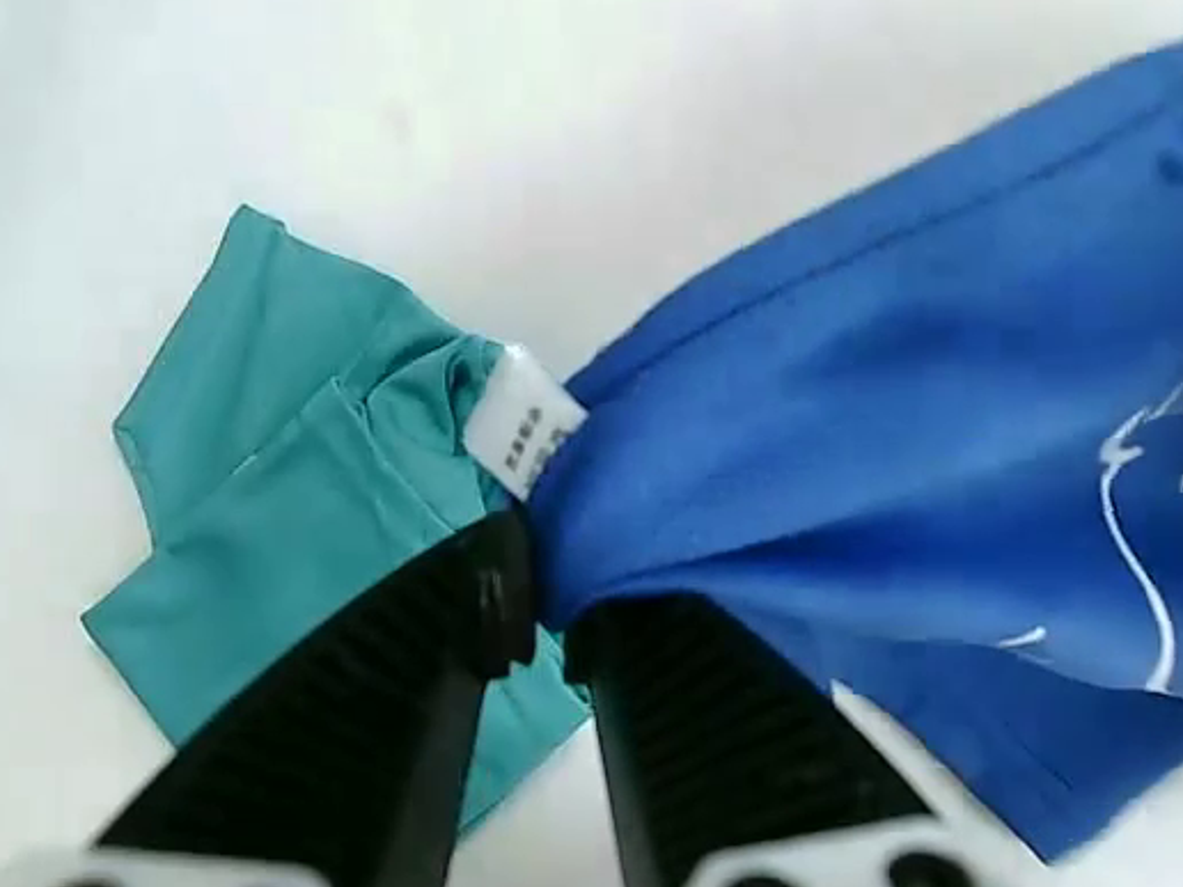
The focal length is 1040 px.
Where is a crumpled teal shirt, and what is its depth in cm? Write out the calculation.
Location: (301, 516)
Edge pixels: (160, 724), (406, 292)
Size in pixels = √((406 − 160)² + (724 − 292)²) = 497 px
Actual size ≈ 17.7 cm
Distance from the camera = focal length × actual size ÷ size in pixels = 1040 × 17.7 ÷ 497 = 37.0 cm
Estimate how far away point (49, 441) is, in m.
0.408
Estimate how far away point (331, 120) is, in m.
0.390
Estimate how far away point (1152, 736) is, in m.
0.266
